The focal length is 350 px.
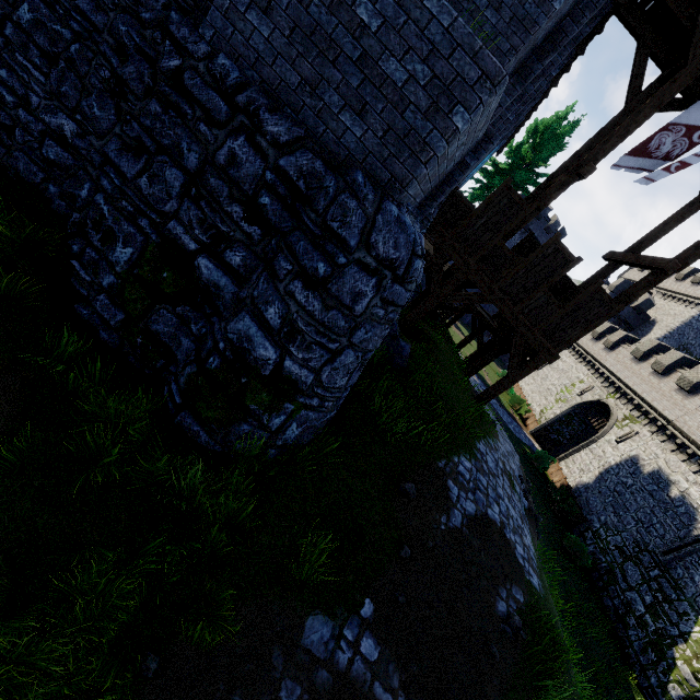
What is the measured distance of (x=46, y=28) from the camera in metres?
4.95

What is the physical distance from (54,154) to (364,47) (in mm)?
4777

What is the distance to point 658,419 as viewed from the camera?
74.7 ft

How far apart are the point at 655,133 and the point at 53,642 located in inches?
680

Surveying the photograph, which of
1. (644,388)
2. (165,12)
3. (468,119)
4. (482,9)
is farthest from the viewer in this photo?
(644,388)

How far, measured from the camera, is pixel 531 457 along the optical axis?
84.6ft

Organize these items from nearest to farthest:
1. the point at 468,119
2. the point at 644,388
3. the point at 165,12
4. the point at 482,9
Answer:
the point at 468,119 → the point at 165,12 → the point at 482,9 → the point at 644,388

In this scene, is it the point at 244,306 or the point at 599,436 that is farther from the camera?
the point at 599,436

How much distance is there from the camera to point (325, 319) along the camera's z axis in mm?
4840

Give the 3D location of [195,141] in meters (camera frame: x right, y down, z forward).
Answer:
(-2.17, -2.92, 4.91)

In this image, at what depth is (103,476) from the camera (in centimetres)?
429

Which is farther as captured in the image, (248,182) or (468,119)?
(248,182)

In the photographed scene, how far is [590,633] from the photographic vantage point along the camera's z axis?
563 inches

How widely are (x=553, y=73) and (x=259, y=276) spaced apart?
15801mm

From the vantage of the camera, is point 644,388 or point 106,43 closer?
point 106,43

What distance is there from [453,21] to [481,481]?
331 inches

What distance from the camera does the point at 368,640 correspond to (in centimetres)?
488

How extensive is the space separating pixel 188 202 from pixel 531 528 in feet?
37.1

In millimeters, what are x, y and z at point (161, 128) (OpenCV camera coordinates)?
(-2683, -3149, 4977)

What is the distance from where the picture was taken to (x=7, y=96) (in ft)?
16.9

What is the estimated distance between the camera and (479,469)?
338 inches

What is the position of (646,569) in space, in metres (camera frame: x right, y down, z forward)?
(14.77, 10.91, 17.41)

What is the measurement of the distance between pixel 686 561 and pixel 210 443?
74.9 feet
